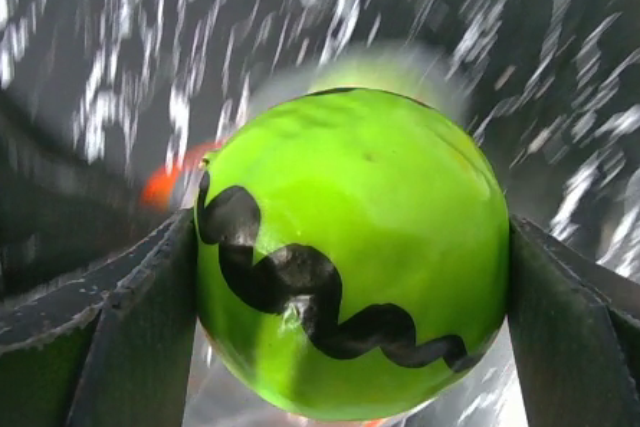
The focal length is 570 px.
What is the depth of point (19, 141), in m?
0.192
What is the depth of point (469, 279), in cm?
11.5
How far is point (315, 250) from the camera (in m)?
0.106
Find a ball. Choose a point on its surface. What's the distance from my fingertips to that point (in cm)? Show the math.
Where the fingertips would meet: pixel (358, 227), depth ≈ 14.9 cm
Ball: pixel (351, 212), depth ≈ 10.7 cm
Forward = object depth - fingertip depth = 10.7 - 14.9 = -4.2 cm
Right of the fingertips ≈ -0.1 cm
Down from the fingertips ≈ -0.8 cm
Total distance = √(forward² + right² + down²) = √((-4.2)² + (-0.1)² + (-0.8)²) = 4.3 cm
